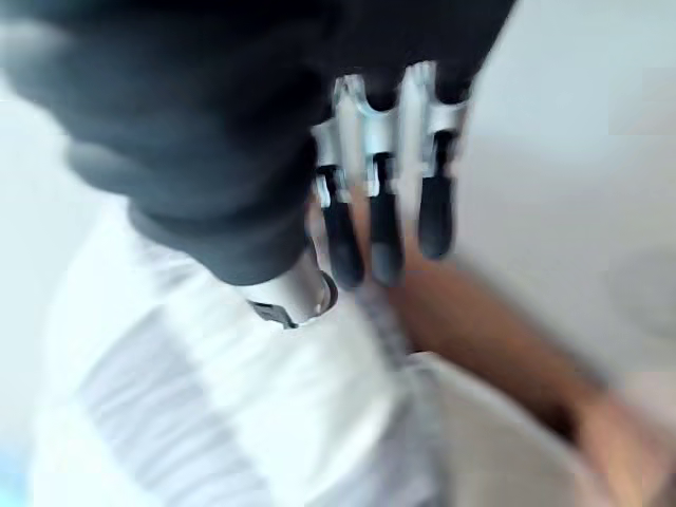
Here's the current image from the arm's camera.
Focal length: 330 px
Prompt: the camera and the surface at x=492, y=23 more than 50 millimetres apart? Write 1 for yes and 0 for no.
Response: 1

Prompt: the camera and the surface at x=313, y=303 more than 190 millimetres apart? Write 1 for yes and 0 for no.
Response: 0

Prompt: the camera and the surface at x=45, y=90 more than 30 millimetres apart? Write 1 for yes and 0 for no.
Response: 1

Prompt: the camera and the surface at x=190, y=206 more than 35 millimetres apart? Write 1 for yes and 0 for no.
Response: 1

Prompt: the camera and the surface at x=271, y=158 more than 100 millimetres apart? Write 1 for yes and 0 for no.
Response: 0

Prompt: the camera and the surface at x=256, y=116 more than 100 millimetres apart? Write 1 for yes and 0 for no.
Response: 0

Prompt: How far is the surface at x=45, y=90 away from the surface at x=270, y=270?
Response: approximately 57 millimetres

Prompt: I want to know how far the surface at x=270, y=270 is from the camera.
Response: approximately 91 millimetres

